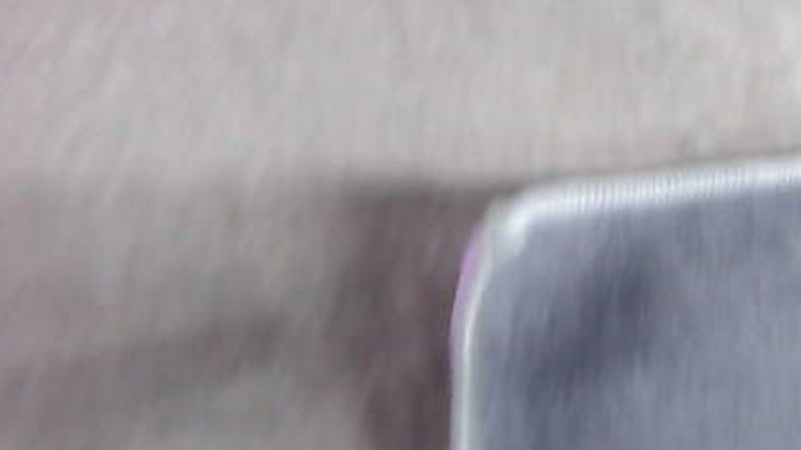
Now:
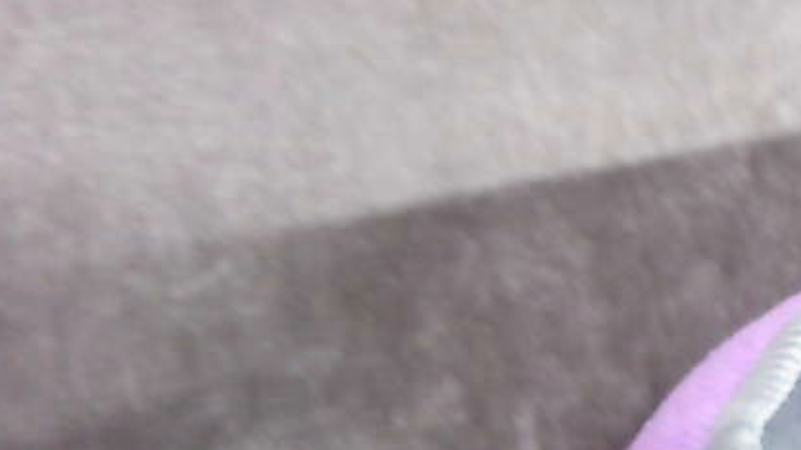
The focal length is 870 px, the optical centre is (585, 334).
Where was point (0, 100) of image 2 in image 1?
[88, 111]
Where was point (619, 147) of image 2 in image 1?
[559, 160]
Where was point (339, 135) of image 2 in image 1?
[333, 144]
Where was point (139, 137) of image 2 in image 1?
[185, 140]
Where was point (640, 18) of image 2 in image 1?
[579, 60]
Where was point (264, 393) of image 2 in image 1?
[271, 332]
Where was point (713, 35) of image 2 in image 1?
[641, 75]
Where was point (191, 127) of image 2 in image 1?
[223, 135]
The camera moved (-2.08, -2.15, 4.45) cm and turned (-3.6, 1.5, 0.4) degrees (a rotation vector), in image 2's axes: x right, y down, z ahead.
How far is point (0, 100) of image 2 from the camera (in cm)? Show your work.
Match in image 1: (88, 111)
Lens distortion: small
With the camera's turn undone = (88, 111) rotated by (3.6, -1.5, -0.4) degrees = (46, 51)
Shift in y = 51 - 100 = -49 px
Pixels from centre = 51 - 334 = -283 px
Depth = (focal length * move down - pixels from centre * move ahead) / shift = (870 * (-2.15) - (-283) * 4.45) / (-49) = (-1870.5 - (-1259.35)) / (-49) = -611.15 / (-49) = 12.5 cm
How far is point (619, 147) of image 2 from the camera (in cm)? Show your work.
Match in image 1: (559, 160)
Lens distortion: small
With the camera's turn undone = (559, 160) rotated by (3.6, -1.5, -0.4) degrees = (534, 102)
Shift in x = 534 - 619 = -85 px
Pixels from centre = 534 - 585 = -51 px
Depth = (focal length * move right - pixels from centre * move ahead) / shift = (870 * (-2.08) - (-51) * 4.45) / (-85) = (-1809.6 - (-226.95)) / (-85) = -1582.65 / (-85) = 18.6 cm
